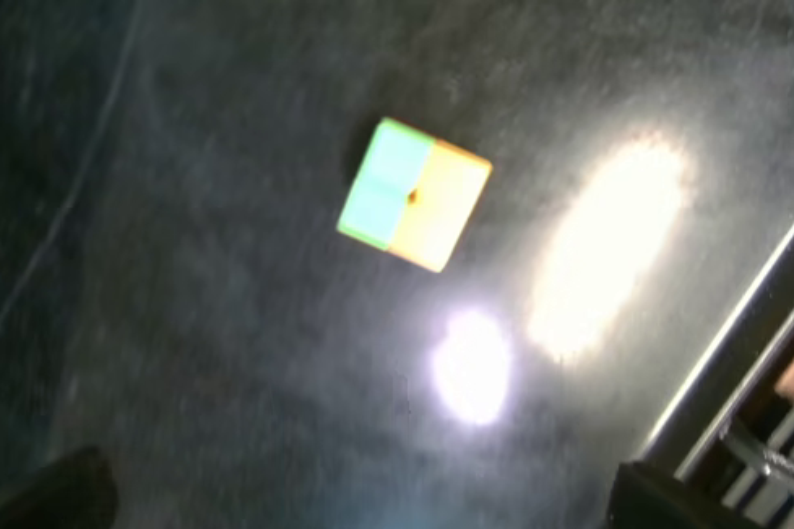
<question>How much more must the gripper move forward for its fingers to be level with the cube at pixel (x=414, y=193)?</question>
<answer>approx. 16.0 centimetres</answer>
<question>Relative to the hand, does the cube at pixel (x=414, y=193) fall on the left or right?</question>
<answer>right</answer>
